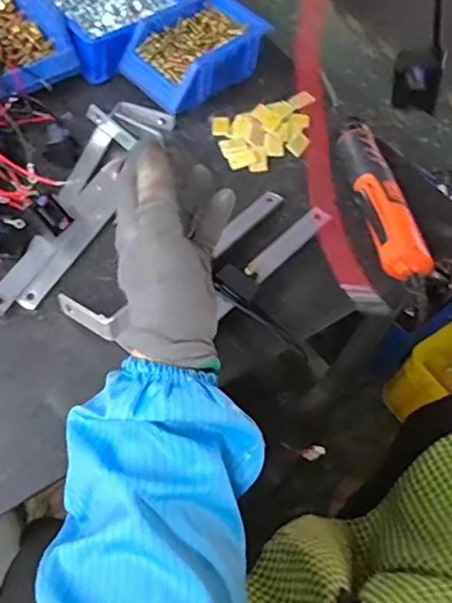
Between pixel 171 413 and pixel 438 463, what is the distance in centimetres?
52.2

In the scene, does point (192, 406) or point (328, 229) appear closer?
point (192, 406)

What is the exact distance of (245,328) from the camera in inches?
20.25

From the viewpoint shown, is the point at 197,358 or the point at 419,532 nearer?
the point at 197,358

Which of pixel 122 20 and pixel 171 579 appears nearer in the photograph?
pixel 171 579

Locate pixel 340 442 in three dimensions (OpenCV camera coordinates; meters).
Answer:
(0.245, 0.303, 1.265)

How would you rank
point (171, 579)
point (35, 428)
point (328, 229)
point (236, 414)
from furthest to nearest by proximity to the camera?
point (328, 229) > point (35, 428) > point (236, 414) > point (171, 579)

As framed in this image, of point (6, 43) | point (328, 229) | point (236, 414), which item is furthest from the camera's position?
point (6, 43)

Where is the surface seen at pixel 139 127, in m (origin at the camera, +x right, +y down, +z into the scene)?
(-0.100, -0.200, 0.625)

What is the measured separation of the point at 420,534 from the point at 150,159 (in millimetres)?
534

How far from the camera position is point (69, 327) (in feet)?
1.630

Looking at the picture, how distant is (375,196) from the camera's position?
1.881ft

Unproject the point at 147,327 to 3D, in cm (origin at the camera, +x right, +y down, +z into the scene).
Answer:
(-4.9, 1.6, 34.5)

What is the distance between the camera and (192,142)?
64.0 cm

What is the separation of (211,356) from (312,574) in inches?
13.66

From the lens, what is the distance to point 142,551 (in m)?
0.300

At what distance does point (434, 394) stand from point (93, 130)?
84.2 cm

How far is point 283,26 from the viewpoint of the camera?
2.136 meters

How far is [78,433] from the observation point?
0.347 metres

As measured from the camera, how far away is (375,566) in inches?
27.83

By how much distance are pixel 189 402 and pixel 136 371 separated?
1.55 inches

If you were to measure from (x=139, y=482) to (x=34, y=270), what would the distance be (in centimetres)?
28.5

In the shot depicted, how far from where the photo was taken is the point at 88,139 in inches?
24.49
